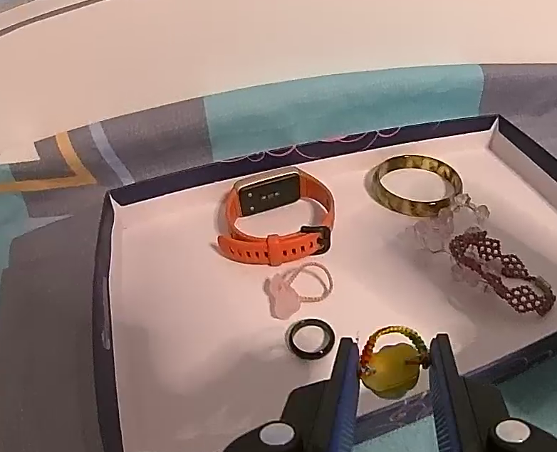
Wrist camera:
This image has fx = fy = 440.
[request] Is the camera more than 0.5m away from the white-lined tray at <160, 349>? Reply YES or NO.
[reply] NO
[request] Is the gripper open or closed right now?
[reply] Its jaws are partly open, with a beaded ring between the tips.
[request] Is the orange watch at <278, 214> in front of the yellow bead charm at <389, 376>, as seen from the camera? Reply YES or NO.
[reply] NO
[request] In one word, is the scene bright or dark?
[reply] Bright
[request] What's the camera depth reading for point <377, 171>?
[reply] 0.291m
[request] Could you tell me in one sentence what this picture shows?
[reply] A gripper reaches over a shallow white-lined box with a dark rim that holds a watch and several pieces of jewellery, set on patterned fabric.
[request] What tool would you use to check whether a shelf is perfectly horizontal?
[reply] A spirit level
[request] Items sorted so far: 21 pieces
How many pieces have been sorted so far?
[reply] 21 pieces
